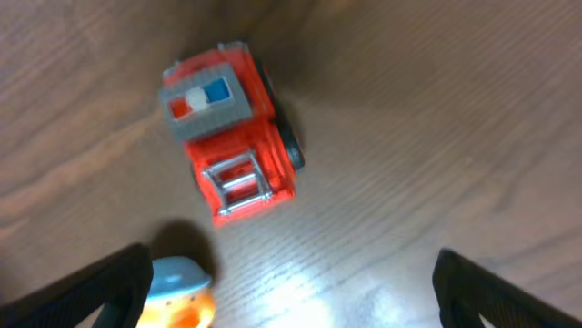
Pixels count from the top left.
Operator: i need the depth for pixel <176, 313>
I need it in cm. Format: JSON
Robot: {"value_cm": 17.3}
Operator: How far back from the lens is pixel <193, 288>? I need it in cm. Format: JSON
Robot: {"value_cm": 18.1}
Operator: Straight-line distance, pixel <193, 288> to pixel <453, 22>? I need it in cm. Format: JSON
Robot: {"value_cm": 24.1}
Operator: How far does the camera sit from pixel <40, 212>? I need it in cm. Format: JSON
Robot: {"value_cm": 21.5}
